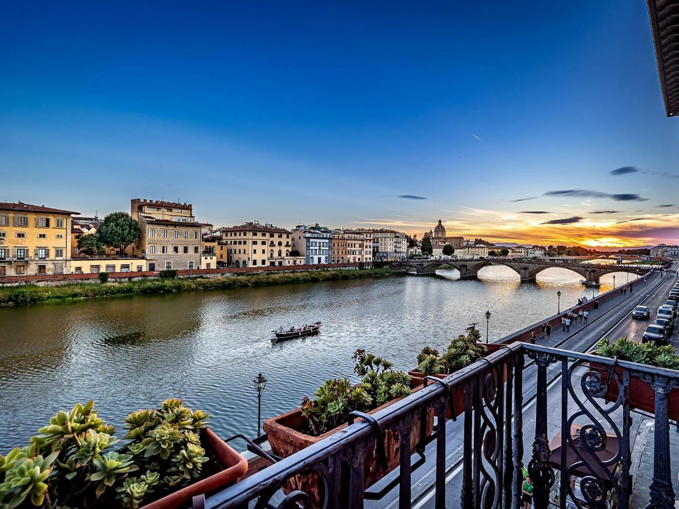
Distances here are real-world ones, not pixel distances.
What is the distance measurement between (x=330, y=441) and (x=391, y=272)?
6352 centimetres

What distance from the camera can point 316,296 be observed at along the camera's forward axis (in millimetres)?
34991

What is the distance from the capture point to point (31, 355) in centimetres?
1556

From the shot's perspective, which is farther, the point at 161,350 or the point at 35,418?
the point at 161,350

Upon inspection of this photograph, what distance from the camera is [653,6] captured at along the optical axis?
14.4ft

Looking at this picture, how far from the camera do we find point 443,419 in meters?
1.42

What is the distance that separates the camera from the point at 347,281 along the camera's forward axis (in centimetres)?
4971

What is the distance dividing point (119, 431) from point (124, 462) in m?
10.4

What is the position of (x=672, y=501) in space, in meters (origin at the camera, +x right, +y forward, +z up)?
(1.45, 1.59, -1.08)

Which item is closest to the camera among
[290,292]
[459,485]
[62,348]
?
[459,485]

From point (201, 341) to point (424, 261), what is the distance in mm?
51146

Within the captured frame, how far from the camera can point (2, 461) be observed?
3.10ft

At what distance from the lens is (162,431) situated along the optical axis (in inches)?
50.4

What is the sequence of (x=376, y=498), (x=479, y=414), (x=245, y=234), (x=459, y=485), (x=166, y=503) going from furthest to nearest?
1. (x=245, y=234)
2. (x=459, y=485)
3. (x=376, y=498)
4. (x=479, y=414)
5. (x=166, y=503)

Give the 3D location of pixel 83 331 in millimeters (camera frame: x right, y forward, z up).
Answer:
(-13510, 19553, -4085)

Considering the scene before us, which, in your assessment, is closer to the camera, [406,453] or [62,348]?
[406,453]

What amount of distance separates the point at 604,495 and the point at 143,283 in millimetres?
37720

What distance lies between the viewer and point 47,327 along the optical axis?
2012 cm

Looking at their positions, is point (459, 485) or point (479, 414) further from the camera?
point (459, 485)

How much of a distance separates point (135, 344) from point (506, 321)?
21830 millimetres

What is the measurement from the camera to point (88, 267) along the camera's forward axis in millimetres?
35547

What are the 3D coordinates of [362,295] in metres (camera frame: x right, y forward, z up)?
(2.28, 36.01, -4.03)

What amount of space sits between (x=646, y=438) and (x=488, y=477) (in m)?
9.19
